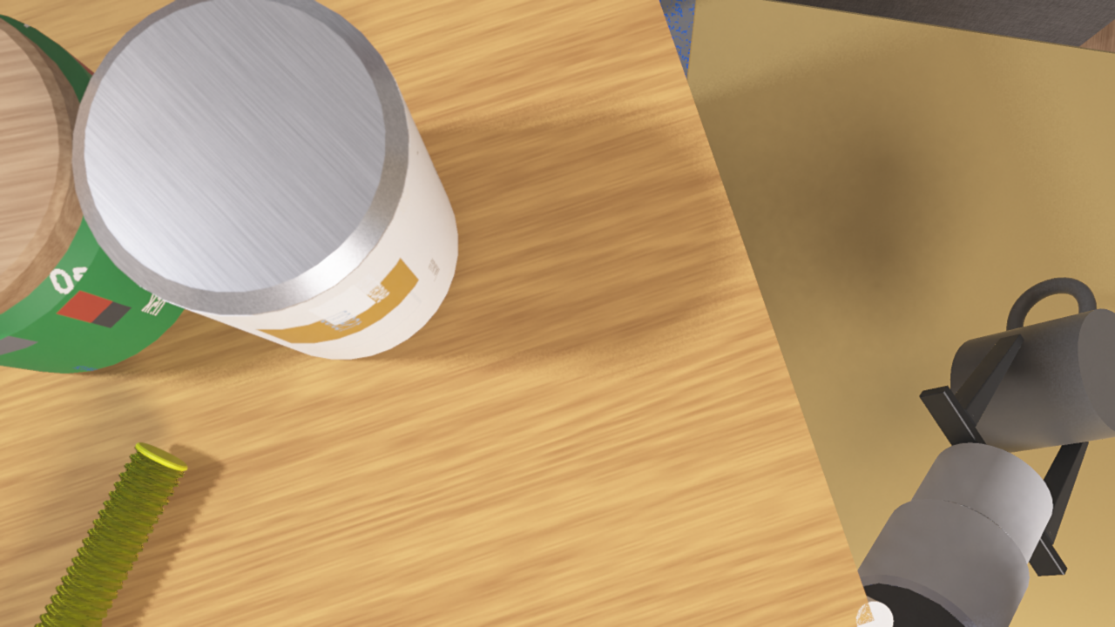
What depth would a depth sensor at the camera report for the can at (266,176)?
Options: 12 cm | 23 cm

23 cm

Compute the depth of the mug at (1049,374) in camera coordinates.
Options: 32 cm | 15 cm | 135 cm | 66 cm

66 cm

Which is further into the scene, the surface at (955,4) or the surface at (948,361)?
Options: the surface at (948,361) | the surface at (955,4)

the surface at (955,4)

Estimate how far the mug at (1049,374) lies from the can at (266,176) in the physical scene.
Options: 28 cm | 54 cm

54 cm

Camera-to-surface at (751,328) range?
Options: 18 cm | 66 cm | 10 cm | 35 cm

35 cm

distance from camera to the surface at (655,413)?
Options: 11 cm | 61 cm | 20 cm | 35 cm

35 cm

